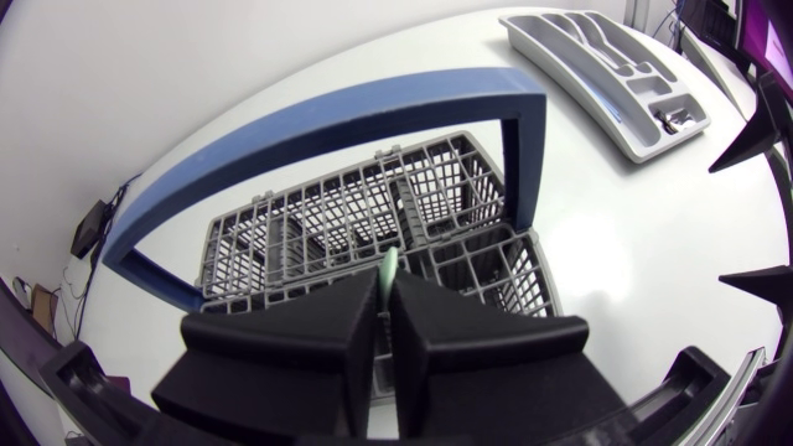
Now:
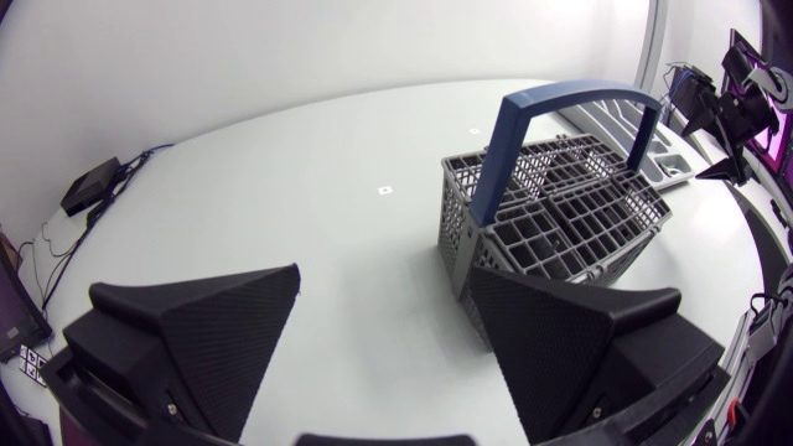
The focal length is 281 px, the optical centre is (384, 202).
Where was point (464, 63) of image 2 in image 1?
[395, 11]
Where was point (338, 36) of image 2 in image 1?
[240, 31]
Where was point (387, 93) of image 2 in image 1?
[308, 72]
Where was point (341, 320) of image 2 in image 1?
hidden
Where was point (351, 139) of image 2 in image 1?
hidden
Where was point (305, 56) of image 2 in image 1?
[216, 62]
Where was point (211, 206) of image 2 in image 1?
[157, 241]
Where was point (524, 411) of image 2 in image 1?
on the gripper
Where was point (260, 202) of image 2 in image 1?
[184, 234]
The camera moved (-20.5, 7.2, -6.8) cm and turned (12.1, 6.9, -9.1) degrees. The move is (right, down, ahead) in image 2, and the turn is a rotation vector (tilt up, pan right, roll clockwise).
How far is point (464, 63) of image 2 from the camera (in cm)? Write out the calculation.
In image 1: (395, 11)
Lens distortion: too large to triangulate
Depth by eye ≈ 69.1 cm
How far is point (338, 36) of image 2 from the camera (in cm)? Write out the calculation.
In image 1: (240, 31)
Lens distortion: too large to triangulate
Depth by eye ≈ 56.4 cm
